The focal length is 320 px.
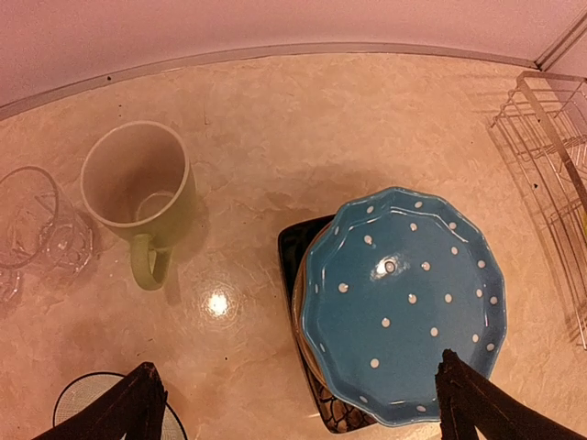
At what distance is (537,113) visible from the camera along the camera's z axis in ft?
0.987

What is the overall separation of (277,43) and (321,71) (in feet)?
0.281

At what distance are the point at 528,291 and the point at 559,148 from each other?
0.605 ft

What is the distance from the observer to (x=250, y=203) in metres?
0.314

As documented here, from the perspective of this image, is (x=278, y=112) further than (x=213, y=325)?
Yes

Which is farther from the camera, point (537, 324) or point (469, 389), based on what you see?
point (537, 324)

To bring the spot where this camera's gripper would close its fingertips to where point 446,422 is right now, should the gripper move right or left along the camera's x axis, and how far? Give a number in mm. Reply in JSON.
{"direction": "right", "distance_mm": 47}

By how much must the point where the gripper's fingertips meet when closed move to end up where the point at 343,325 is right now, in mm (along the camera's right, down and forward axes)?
(35, 28, 137)

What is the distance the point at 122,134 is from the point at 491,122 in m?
0.488

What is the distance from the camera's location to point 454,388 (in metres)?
0.080

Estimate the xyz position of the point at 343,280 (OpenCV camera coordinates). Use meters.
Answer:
(0.038, 0.046, 0.244)

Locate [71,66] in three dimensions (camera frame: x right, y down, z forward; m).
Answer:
(-0.295, -0.204, 0.323)

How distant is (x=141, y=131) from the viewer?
217 mm

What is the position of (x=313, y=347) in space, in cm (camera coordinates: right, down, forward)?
(1.3, 8.7, 20.9)

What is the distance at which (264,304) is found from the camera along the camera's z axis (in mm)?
284

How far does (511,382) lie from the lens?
0.958ft

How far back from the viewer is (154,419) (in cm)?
8.5

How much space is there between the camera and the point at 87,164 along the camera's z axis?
19.5cm

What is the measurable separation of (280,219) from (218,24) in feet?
0.870

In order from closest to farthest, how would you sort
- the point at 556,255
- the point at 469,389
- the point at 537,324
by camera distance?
the point at 469,389
the point at 537,324
the point at 556,255

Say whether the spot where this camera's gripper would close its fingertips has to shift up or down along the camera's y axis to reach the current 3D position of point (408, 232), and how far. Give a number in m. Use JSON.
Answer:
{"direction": "up", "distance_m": 0.040}

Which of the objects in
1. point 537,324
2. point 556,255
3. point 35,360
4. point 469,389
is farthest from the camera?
point 556,255

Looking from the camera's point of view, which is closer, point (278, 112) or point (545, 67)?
point (278, 112)

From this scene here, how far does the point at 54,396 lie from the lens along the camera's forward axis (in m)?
0.217

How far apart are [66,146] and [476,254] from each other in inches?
17.70

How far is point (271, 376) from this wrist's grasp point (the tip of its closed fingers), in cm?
19.1

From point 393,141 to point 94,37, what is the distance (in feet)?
1.287
